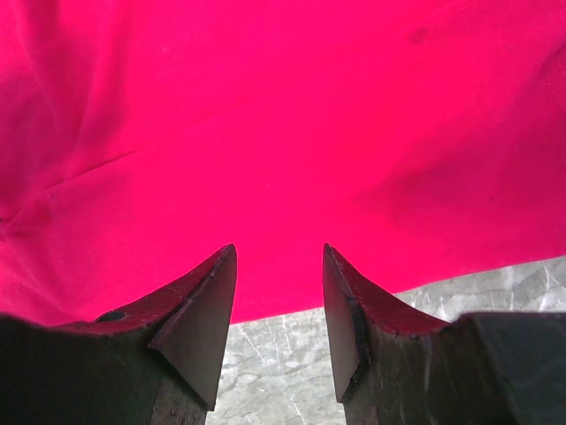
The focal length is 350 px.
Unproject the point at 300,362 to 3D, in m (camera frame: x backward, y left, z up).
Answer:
(-0.242, -0.007, -0.106)

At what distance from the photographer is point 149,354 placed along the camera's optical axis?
0.201ft

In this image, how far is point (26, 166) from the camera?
0.256m

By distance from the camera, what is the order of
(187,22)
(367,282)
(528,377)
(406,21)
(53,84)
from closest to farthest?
(528,377)
(367,282)
(406,21)
(187,22)
(53,84)

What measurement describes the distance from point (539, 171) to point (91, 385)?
7.96 inches

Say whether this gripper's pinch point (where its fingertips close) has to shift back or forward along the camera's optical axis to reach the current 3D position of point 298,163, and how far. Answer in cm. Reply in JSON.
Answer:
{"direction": "forward", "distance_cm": 5.7}

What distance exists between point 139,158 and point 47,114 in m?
0.077

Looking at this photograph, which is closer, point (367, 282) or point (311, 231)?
point (367, 282)

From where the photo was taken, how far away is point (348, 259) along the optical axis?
212 millimetres

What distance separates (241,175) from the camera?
21.7 centimetres

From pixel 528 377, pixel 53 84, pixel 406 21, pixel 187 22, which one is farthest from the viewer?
pixel 53 84

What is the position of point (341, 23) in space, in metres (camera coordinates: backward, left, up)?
(-0.182, -0.027, 0.099)

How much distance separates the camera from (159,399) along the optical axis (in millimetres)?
69

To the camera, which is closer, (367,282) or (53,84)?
(367,282)

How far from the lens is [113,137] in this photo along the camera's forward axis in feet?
0.763

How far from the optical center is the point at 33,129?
0.809ft

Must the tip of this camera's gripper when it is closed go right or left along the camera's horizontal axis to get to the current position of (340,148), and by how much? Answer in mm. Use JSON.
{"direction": "right", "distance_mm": 34}

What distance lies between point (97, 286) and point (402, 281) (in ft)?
0.738

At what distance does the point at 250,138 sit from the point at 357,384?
6.48 inches

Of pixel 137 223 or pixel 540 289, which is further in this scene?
pixel 137 223

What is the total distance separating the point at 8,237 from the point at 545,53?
0.374 meters

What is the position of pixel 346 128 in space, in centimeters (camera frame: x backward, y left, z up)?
(-19.4, -3.1, 4.6)

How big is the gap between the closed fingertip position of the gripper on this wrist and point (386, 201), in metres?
0.081

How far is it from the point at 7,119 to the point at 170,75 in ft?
0.453

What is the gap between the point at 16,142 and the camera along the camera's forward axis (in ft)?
0.829

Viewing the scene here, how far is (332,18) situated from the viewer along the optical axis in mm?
183

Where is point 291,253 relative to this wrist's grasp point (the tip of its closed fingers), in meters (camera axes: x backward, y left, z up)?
(-0.072, -0.006, -0.009)
